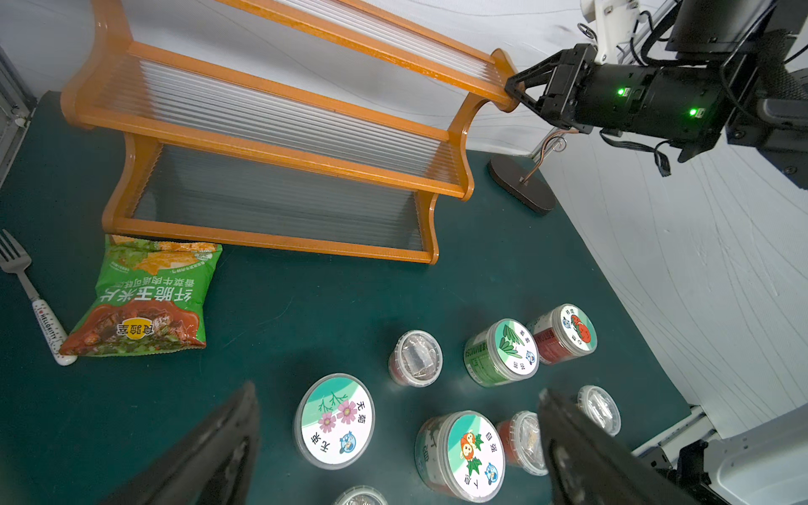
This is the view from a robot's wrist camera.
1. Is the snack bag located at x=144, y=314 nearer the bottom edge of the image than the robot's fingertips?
No
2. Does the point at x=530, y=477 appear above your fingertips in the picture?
No
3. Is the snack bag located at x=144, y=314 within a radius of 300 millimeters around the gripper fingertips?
No
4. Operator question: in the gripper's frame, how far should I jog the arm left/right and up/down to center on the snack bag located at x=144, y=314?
Left 287 millimeters, then down 123 millimeters
